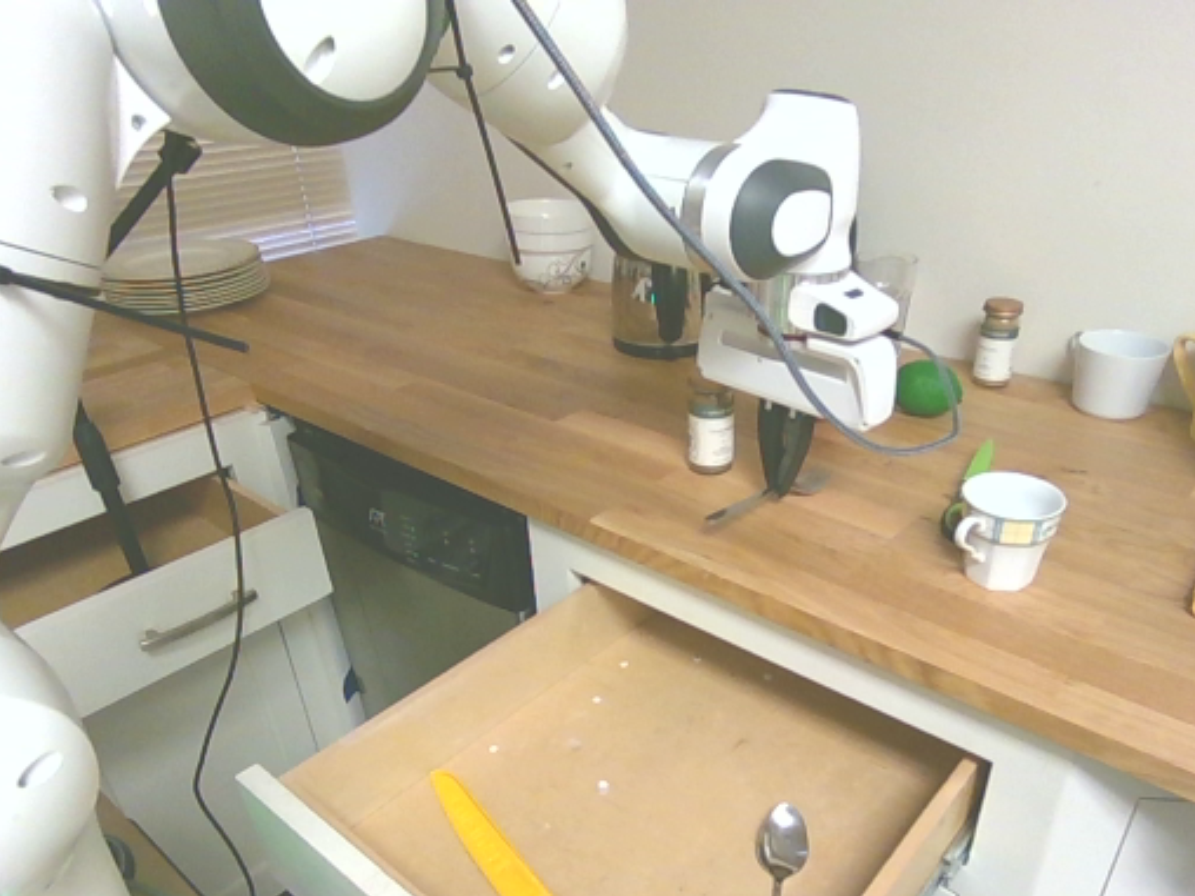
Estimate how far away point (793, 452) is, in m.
0.847
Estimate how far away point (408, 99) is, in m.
0.366
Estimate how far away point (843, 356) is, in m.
0.756
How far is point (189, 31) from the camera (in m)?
0.321
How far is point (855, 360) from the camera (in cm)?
74.4
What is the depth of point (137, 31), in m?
0.342
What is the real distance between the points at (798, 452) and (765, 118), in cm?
29.2
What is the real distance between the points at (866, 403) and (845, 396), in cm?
2.3
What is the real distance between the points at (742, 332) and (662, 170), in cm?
18.7
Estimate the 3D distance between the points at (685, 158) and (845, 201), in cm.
13.6
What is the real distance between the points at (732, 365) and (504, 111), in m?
0.394
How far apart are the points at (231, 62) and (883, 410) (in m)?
0.563
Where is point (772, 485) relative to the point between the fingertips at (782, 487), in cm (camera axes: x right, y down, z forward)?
-1.0, -0.2, -0.6
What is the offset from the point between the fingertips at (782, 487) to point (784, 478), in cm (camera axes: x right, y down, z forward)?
-0.1, -0.7, -2.1
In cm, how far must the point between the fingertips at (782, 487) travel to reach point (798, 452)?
4.7
